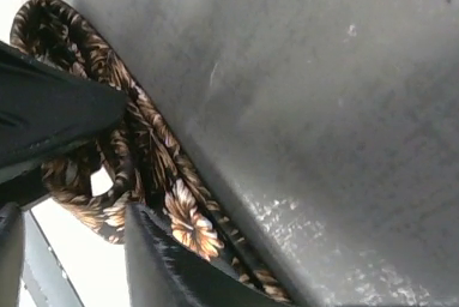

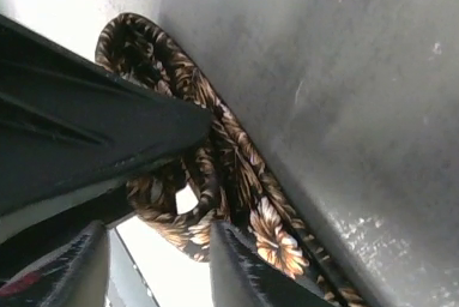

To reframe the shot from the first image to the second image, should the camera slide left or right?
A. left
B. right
A.
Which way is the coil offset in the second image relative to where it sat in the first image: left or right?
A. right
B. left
A.
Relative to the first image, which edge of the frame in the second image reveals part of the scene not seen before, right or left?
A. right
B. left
B.
